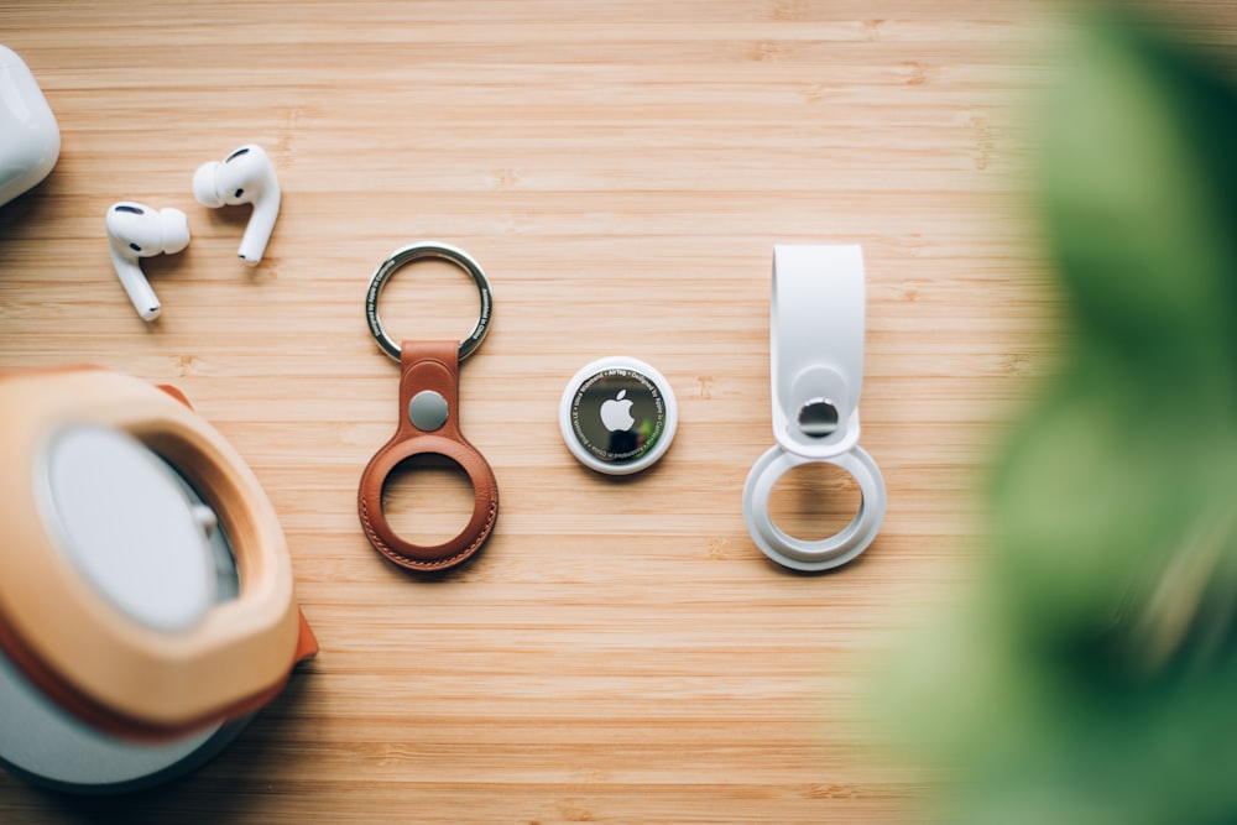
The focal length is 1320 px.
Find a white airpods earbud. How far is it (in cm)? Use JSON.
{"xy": [243, 188], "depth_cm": 36.8}
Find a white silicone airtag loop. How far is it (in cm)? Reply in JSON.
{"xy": [815, 398], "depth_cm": 35.5}
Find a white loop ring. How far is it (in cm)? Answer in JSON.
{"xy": [820, 547], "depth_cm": 36.7}
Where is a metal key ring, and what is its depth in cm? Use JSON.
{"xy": [417, 256], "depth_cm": 37.7}
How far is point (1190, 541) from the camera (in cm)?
15.8
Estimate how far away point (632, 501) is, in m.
0.38
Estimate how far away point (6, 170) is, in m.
0.36
